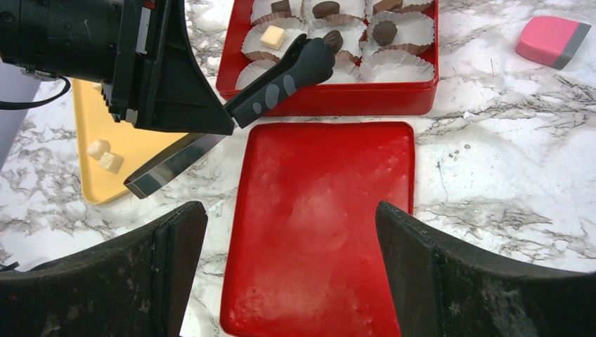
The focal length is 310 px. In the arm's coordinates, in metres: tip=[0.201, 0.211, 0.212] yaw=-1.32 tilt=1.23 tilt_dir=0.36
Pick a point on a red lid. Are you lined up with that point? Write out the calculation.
Red lid: at (307, 286)
Spot straight below the gripper: (352, 246)
Offset right in the picture ≈ -0.051 m
Offset up in the picture ≈ -0.039 m
Picture right, in the arm's axes = (cos(yaw), sin(yaw)) = (cos(-1.32), sin(-1.32)) = (0.248, -0.969)
Picture up, in the arm's axes = (-sin(yaw), cos(yaw)) = (0.969, 0.248)
Move = offset right × picture right + offset up × picture up = -0.051 × (0.248, -0.969) + (-0.039) × (0.969, 0.248) = (-0.050, 0.040) m
Goal = tip + move = (0.201, 0.211) + (-0.050, 0.040) = (0.151, 0.251) m
Distance to move = √((-0.050)² + 0.040²) = 0.064 m
Lined up (within 0.02 m)? 0.064 ≥ 0.02, so no
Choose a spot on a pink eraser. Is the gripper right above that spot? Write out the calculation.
Pink eraser: at (553, 35)
Spot straight below the gripper: (352, 246)
Offset right in the picture ≈ 0.222 m
Offset up in the picture ≈ 0.199 m
Picture right, in the arm's axes = (cos(yaw), sin(yaw)) = (cos(-1.32), sin(-1.32)) = (0.248, -0.969)
Picture up, in the arm's axes = (-sin(yaw), cos(yaw)) = (0.969, 0.248)
Move = offset right × picture right + offset up × picture up = 0.222 × (0.248, -0.969) + 0.199 × (0.969, 0.248) = (0.248, -0.166) m
Goal = tip + move = (0.201, 0.211) + (0.248, -0.166) = (0.449, 0.045) m
Distance to move = √(0.248² + (-0.166)²) = 0.298 m
Lined up (within 0.02 m)? 0.298 ≥ 0.02, so no
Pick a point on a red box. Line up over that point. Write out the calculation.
Red box: at (360, 98)
Spot straight below the gripper: (352, 246)
Offset right in the picture ≈ 0.026 m
Offset up in the picture ≈ 0.149 m
Picture right, in the arm's axes = (cos(yaw), sin(yaw)) = (cos(-1.32), sin(-1.32)) = (0.248, -0.969)
Picture up, in the arm's axes = (-sin(yaw), cos(yaw)) = (0.969, 0.248)
Move = offset right × picture right + offset up × picture up = 0.026 × (0.248, -0.969) + 0.149 × (0.969, 0.248) = (0.151, 0.012) m
Goal = tip + move = (0.201, 0.211) + (0.151, 0.012) = (0.352, 0.223) m
Distance to move = √(0.151² + 0.012²) = 0.151 m
Lined up to begin with (within 0.02 m)? 0.151 ≥ 0.02, so no
